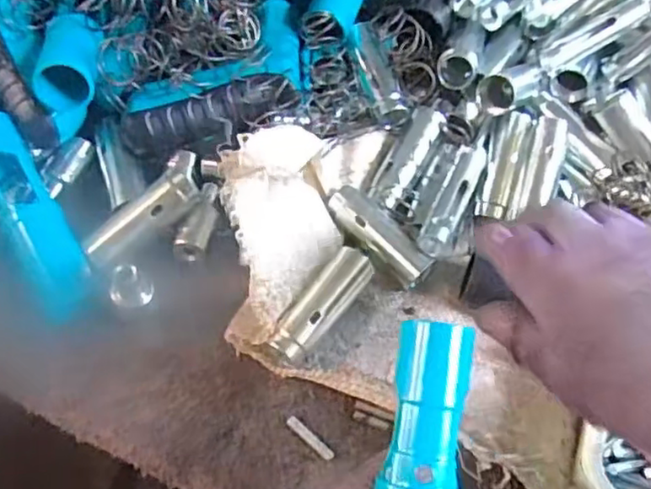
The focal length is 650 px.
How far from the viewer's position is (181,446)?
0.329m

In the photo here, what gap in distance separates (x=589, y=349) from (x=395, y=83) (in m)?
0.224

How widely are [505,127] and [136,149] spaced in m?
0.229

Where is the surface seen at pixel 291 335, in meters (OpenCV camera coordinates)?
(-0.018, 0.047, 0.336)

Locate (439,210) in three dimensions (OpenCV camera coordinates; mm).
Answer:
(65, -19, 368)

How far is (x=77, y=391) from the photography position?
339mm

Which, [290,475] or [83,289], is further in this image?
[83,289]

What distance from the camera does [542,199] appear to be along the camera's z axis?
384mm

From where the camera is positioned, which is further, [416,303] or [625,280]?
[416,303]

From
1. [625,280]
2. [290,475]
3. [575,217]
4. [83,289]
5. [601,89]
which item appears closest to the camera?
[625,280]

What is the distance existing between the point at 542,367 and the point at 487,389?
0.080 metres

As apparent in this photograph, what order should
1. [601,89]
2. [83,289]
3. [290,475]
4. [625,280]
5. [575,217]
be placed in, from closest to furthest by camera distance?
1. [625,280]
2. [575,217]
3. [290,475]
4. [83,289]
5. [601,89]

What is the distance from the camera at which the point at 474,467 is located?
0.310 m

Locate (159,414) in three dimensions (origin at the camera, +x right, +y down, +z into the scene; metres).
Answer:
(-0.084, 0.086, 0.331)

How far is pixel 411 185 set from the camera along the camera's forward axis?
39.2cm

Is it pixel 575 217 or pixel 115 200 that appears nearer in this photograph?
pixel 575 217

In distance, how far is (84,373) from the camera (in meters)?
0.343

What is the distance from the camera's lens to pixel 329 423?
33.4cm

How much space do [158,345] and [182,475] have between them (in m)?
0.070

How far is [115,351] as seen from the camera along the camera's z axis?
351 millimetres

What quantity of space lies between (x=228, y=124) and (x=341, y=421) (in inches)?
7.33

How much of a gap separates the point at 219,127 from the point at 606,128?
235 mm

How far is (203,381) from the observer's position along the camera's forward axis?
34.3 centimetres
